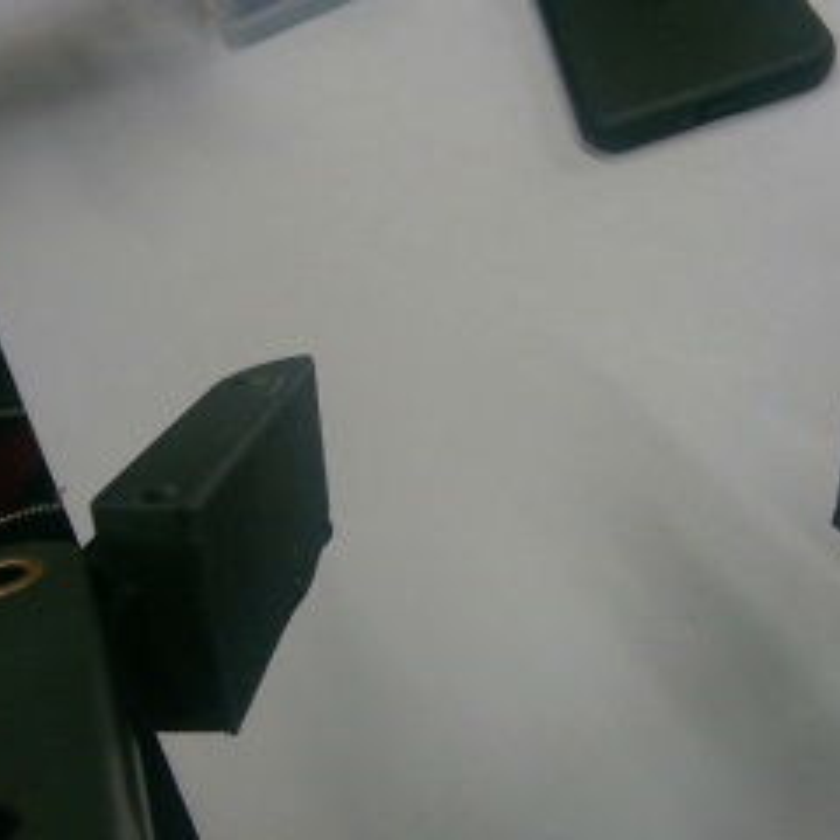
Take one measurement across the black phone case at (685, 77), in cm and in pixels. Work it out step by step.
Real size ≈ 7.9 cm
Endpoints: (565, 77), (824, 77)
Size in the image = 824 - 565 = 259 px
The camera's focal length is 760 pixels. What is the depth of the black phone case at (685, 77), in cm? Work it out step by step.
Distance = focal length · real size / size in the image = 760 · 7.9 / 259 = 23.2 cm
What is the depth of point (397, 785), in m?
0.150
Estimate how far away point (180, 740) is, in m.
0.167
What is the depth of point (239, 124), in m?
0.298
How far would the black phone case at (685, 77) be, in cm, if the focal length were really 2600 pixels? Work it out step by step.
Distance = focal length · real size / size in the image = 2600 · 7.9 / 259 = 79.3 cm
